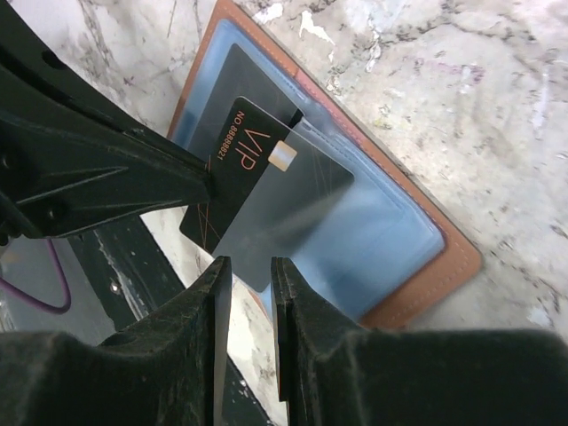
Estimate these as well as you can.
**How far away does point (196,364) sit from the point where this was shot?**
0.072 metres

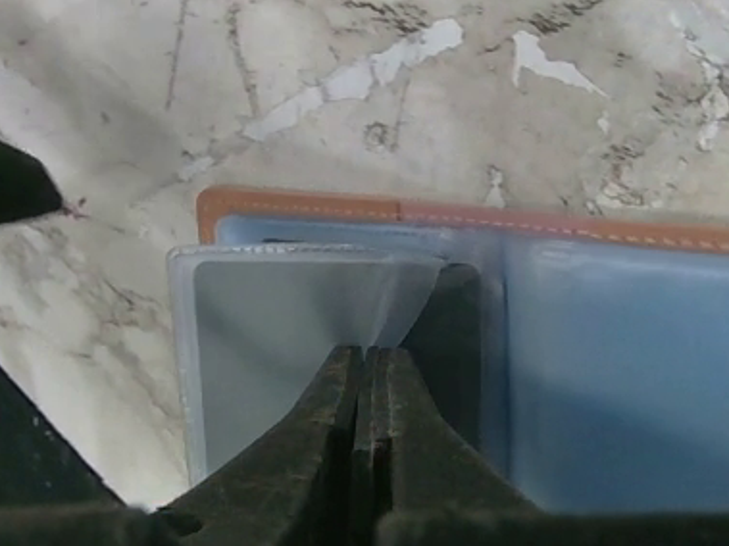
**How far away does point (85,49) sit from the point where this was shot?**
0.231 metres

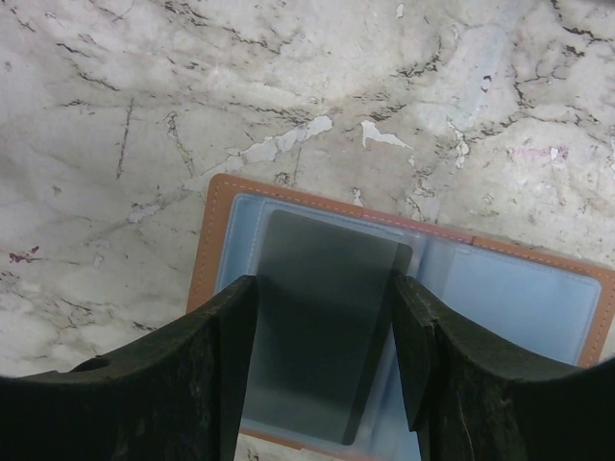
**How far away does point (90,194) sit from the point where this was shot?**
0.177 metres

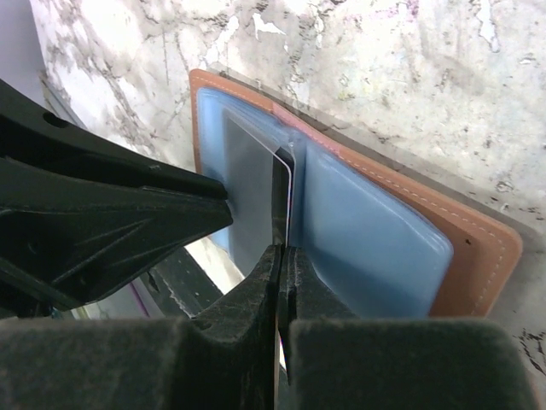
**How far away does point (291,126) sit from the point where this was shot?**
0.140 metres

